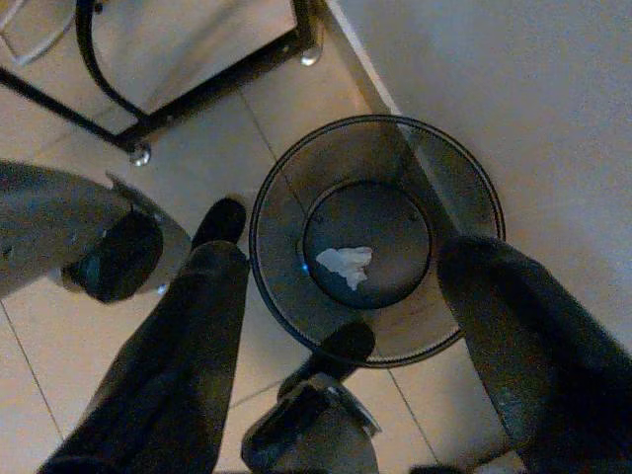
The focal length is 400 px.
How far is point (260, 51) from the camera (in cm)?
61.6
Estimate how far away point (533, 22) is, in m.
0.239
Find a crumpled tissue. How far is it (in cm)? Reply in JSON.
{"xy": [344, 261], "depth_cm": 61.8}
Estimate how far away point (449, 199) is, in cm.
50.9
